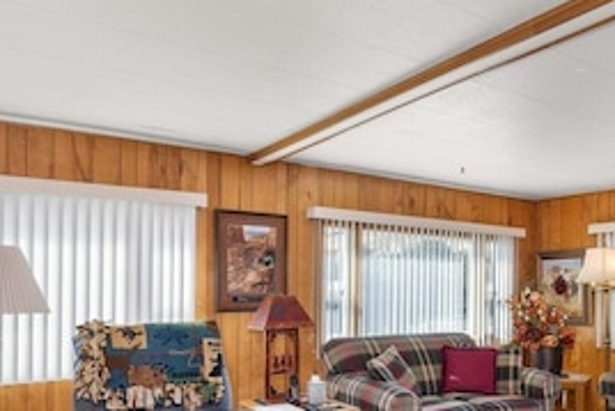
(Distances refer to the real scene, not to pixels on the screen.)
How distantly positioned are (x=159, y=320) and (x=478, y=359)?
254cm

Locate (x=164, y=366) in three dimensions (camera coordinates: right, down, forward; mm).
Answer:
(-782, 891, 3089)

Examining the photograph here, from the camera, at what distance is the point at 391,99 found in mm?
3156

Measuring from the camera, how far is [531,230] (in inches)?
255

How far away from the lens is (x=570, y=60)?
2743mm

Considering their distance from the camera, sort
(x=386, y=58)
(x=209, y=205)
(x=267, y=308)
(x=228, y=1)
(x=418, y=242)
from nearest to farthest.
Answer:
(x=228, y=1)
(x=386, y=58)
(x=267, y=308)
(x=209, y=205)
(x=418, y=242)

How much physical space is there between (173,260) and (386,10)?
256 centimetres

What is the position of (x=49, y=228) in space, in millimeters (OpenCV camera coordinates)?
(-1660, 173, 3780)

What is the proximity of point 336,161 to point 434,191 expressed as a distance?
1.36m

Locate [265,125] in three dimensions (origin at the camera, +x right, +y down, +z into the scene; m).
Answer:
(-0.27, -0.49, 3.85)

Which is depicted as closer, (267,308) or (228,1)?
(228,1)

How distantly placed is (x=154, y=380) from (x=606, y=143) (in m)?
3.44

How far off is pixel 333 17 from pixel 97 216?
2.35 metres

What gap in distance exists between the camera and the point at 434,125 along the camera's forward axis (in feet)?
12.5

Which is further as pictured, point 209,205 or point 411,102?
point 209,205

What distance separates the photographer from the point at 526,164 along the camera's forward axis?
484cm

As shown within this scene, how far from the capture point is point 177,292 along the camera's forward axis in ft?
13.8

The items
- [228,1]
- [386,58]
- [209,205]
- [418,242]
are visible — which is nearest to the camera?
[228,1]

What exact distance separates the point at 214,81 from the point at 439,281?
338cm

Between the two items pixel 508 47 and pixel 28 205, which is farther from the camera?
pixel 28 205

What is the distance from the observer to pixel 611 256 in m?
4.96

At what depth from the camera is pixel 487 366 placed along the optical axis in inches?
179

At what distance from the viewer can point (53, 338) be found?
12.2 ft
